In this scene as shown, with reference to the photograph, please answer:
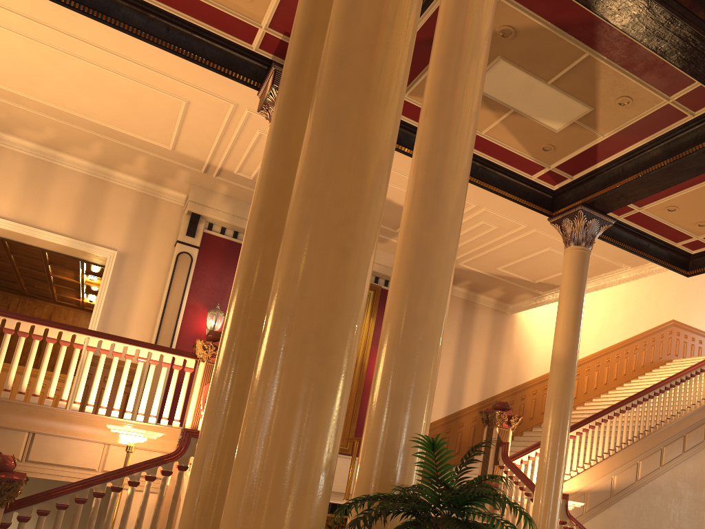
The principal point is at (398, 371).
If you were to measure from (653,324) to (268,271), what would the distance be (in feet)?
50.7

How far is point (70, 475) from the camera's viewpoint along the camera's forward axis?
20.8 feet

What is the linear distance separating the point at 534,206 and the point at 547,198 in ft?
0.80

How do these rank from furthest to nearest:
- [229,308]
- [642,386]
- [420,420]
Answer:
[642,386], [420,420], [229,308]

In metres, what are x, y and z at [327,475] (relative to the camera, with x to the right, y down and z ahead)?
(-0.24, 0.35, 2.02)

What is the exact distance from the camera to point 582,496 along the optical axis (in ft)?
31.5

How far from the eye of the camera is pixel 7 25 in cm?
691

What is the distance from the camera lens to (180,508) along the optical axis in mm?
6562

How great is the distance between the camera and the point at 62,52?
7.21 m

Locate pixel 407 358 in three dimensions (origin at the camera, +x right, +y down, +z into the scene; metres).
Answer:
(0.04, -0.07, 3.13)

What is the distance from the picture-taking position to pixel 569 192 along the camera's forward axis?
8.27m

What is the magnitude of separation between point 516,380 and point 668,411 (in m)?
3.90

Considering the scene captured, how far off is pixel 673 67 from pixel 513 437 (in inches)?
359

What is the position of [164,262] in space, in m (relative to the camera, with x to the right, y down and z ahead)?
(-4.18, -1.91, 10.56)

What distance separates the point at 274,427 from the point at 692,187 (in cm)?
763

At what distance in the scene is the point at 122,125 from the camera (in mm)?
8739

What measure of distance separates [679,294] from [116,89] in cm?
1482

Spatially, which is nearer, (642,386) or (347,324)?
(347,324)

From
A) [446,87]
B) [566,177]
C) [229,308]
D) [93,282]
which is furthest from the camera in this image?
[93,282]

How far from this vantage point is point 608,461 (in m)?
9.86

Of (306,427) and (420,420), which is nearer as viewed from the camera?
(306,427)

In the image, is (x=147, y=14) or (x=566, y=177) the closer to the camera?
(x=147, y=14)

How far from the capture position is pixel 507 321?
1399cm
